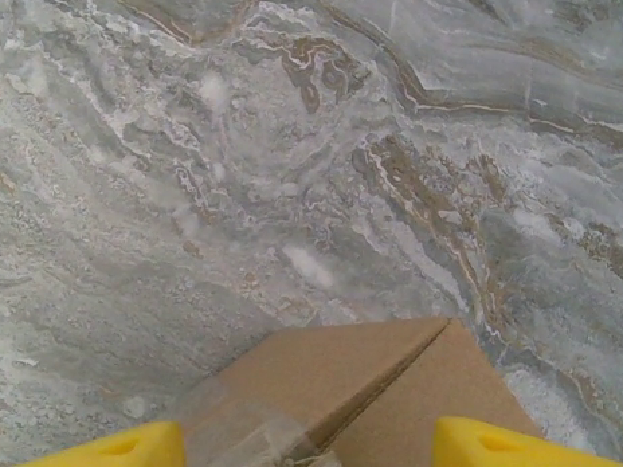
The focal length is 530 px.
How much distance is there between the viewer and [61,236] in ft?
0.835

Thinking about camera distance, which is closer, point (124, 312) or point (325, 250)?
point (124, 312)

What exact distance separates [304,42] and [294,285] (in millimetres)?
146

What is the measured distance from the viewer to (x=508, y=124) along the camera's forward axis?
35.3 cm

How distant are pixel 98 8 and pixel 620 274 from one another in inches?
14.32

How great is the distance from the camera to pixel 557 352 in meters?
0.329

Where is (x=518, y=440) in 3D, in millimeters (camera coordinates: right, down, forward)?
(31, 31, 78)

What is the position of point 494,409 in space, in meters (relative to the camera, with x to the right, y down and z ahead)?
(0.046, 0.045, 0.132)

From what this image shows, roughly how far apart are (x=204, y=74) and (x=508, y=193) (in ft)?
0.662

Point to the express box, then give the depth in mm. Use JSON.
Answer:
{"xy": [391, 391], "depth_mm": 127}

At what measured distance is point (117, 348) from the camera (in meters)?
0.252

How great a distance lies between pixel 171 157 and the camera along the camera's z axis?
27.9 centimetres

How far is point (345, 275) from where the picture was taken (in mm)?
296

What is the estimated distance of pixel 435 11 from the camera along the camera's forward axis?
35.4cm

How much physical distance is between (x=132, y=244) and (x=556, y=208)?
268 millimetres

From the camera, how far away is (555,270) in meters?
0.341

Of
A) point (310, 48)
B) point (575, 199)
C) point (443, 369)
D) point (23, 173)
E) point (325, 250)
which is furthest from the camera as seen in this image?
point (575, 199)

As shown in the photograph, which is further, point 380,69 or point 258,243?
point 380,69
